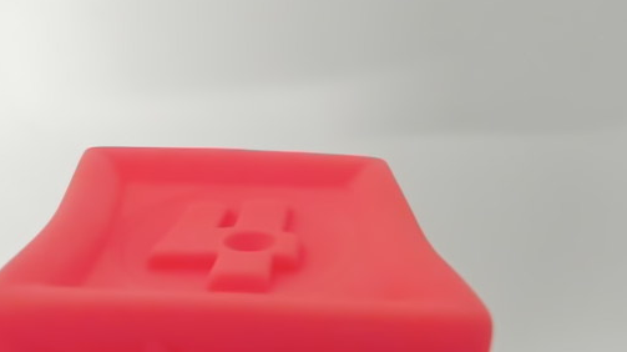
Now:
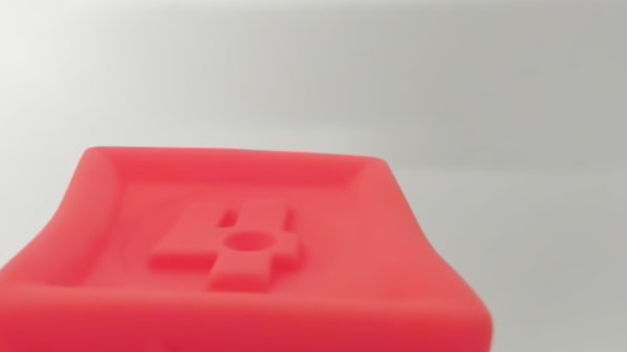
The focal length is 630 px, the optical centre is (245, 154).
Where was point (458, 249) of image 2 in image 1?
[604, 188]
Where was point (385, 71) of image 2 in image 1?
[522, 18]
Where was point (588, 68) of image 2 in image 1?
out of view
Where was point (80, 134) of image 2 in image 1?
[222, 115]
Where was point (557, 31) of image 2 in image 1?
out of view
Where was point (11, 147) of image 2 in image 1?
[158, 136]
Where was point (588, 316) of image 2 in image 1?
out of view
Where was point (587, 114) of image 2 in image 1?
out of view
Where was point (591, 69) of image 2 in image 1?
out of view
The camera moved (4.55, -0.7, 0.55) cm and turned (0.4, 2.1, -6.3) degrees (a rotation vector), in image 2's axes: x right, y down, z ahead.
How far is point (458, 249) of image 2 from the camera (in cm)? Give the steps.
Same point in image 1: (604, 188)
Lens distortion: small
Without the rotation = (604, 188) rotated by (-0.4, -2.1, 6.3) degrees = (568, 229)
Parallax in x = 568 - 458 = 110 px
Pixels from centre = 568 - 245 = 323 px
Depth = (focal length * move right - pixels from centre * move ahead) / parallax = (630 * 4.55 - 323 * 0.55) / 110 = (2866.5 - 177.65) / 110 = 2688.85 / 110 = 24.4 cm
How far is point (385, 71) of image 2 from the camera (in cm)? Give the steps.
Same point in image 1: (522, 18)
Lens distortion: small
Without the rotation = (522, 18) rotated by (-0.4, -2.1, 6.3) degrees = (507, 54)
Parallax in x = 507 - 385 = 122 px
Pixels from centre = 507 - 245 = 262 px
Depth = (focal length * move right - pixels from centre * move ahead) / parallax = (630 * 4.55 - 262 * 0.55) / 122 = (2866.5 - 144.1) / 122 = 2722.4 / 122 = 22.3 cm
